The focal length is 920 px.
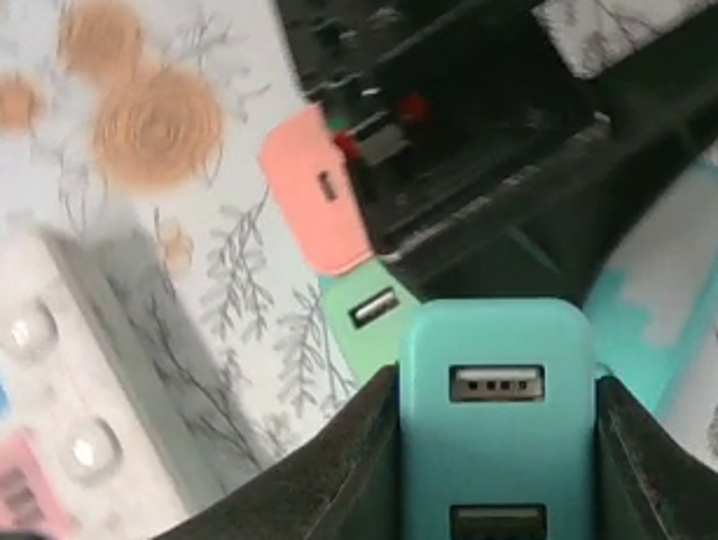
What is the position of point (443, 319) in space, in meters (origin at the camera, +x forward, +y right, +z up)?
(0.120, 0.011, -0.006)

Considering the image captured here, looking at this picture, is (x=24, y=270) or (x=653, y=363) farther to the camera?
(x=24, y=270)

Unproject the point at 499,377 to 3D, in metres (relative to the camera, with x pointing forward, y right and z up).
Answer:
(0.116, 0.018, -0.014)

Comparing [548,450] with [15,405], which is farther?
[15,405]

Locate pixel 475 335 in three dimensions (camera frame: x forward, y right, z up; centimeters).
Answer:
(11.8, 1.5, -0.8)

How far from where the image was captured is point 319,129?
22.9 centimetres

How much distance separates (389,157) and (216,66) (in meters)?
0.161

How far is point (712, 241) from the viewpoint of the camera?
23.1 centimetres

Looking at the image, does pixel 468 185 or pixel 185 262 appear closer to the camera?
pixel 468 185

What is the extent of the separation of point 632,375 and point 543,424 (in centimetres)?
12.8

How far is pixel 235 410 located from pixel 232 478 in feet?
0.069

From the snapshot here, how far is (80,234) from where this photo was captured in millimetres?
328

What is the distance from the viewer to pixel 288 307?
0.305m

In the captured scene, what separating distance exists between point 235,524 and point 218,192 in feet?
0.791

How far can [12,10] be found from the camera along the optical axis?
0.355 m

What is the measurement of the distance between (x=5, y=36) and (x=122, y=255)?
0.097 meters

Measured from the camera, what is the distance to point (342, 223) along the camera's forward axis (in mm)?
223

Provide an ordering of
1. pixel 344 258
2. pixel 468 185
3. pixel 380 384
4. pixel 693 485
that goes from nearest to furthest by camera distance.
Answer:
pixel 693 485 → pixel 380 384 → pixel 468 185 → pixel 344 258

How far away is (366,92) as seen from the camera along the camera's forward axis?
0.581 feet

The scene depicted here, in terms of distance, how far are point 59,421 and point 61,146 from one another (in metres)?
0.104

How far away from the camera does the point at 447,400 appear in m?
0.115

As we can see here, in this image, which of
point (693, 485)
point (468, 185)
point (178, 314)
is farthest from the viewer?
point (178, 314)

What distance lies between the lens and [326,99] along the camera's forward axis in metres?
0.191
